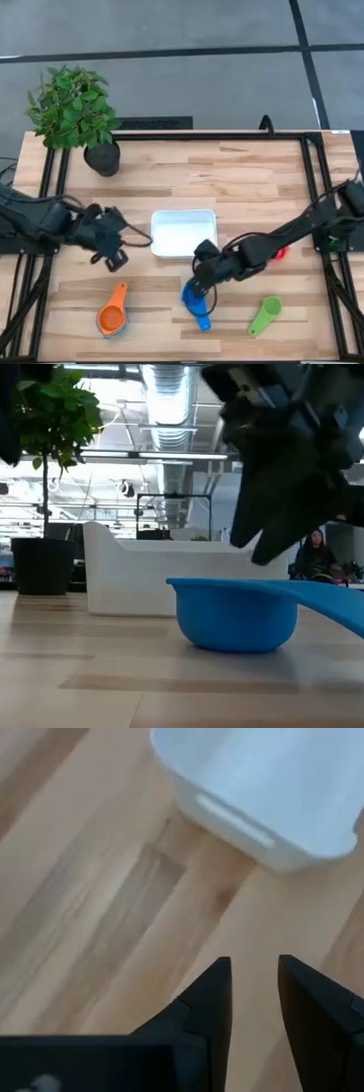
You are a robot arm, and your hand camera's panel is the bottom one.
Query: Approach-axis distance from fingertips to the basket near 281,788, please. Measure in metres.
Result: 0.194
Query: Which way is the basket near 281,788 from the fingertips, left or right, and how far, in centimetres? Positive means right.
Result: 3.8
